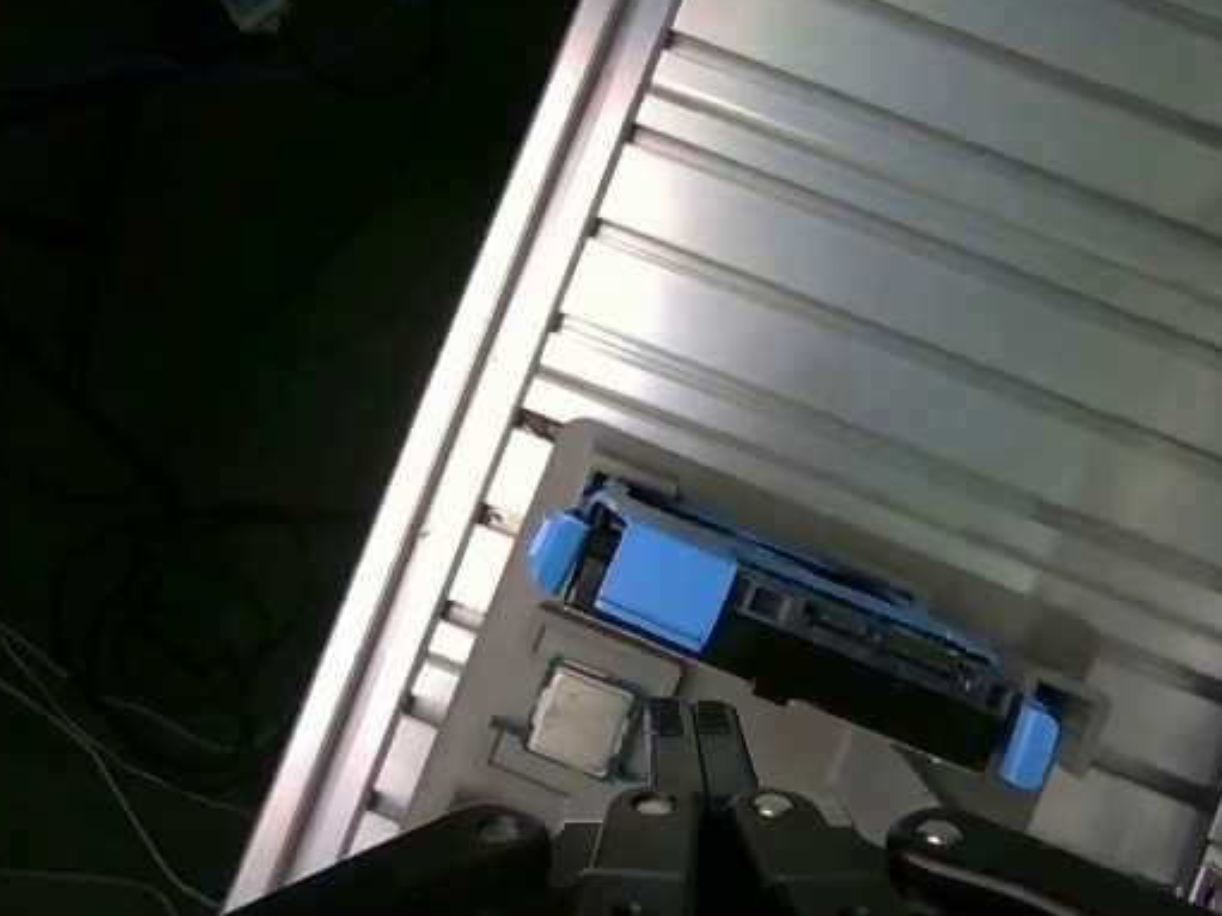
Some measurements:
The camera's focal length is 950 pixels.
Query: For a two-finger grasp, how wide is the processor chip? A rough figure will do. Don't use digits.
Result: three centimetres
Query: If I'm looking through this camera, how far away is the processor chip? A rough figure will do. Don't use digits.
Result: thirty-four centimetres
